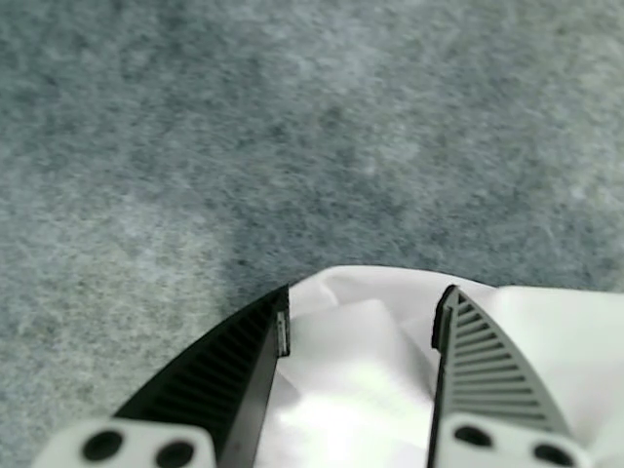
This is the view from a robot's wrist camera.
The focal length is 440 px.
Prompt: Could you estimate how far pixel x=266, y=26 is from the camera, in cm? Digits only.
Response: 13

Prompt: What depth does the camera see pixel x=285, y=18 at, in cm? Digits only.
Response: 13

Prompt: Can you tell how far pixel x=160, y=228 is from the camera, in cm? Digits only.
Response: 14

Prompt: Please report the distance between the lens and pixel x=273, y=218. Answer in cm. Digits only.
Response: 14

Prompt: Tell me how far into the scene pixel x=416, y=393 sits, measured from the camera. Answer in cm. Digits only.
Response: 14

